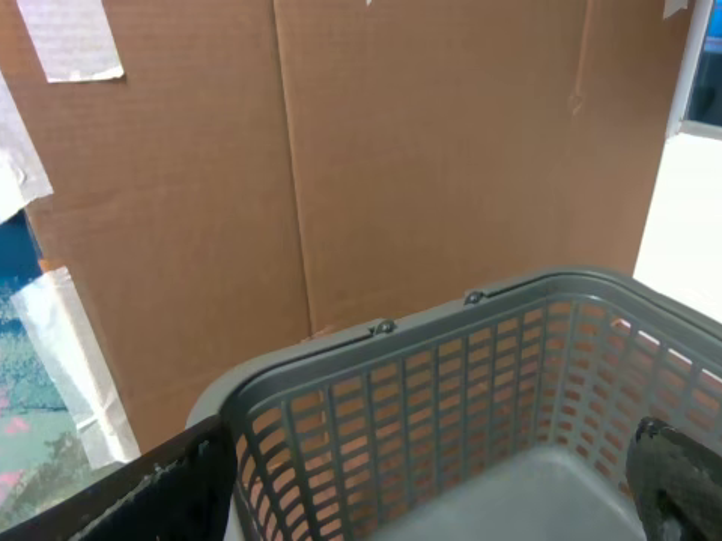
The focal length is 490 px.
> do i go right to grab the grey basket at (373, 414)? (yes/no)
No.
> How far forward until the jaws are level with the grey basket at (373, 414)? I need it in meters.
0.262 m.
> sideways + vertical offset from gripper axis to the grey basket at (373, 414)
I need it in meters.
0.049 m to the left, 0.232 m down.
